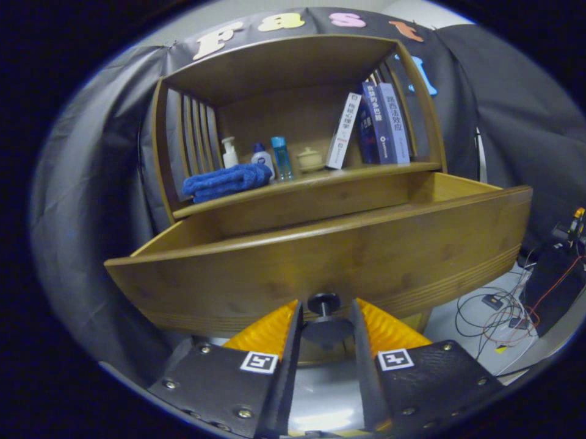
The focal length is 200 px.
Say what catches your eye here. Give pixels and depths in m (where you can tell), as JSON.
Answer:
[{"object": "folded blue towel", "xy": [226, 181], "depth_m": 0.372}, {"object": "small lidded jar", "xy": [309, 159], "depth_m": 0.531}, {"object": "countertop", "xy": [353, 174], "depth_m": 0.313}, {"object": "dark box", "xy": [555, 280]}, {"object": "wooden drawer", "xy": [360, 256], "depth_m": 0.134}, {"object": "dark round knob", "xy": [323, 303], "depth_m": 0.139}]

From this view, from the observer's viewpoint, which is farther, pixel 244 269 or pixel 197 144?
pixel 197 144

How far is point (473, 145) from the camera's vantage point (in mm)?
619

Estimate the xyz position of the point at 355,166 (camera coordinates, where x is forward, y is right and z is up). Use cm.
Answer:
(52.1, 16.9, 17.3)

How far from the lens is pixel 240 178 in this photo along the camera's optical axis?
0.377 m

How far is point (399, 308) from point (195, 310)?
202 millimetres

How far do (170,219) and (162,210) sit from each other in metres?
0.453

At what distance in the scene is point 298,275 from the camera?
14.2 cm

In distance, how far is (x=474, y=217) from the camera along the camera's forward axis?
119 mm

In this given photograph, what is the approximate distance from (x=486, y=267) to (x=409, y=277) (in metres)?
0.112

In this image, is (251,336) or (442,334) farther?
(442,334)

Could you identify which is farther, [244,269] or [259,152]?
[259,152]

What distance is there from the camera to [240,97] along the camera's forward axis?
0.554 metres

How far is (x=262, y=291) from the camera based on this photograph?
0.150 meters

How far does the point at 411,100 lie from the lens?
0.562 metres

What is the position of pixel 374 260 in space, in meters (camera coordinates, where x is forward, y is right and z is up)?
(0.135, 0.059, -0.034)

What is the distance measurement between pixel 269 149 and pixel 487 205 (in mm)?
629

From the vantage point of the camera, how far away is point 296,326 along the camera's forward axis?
0.098 m
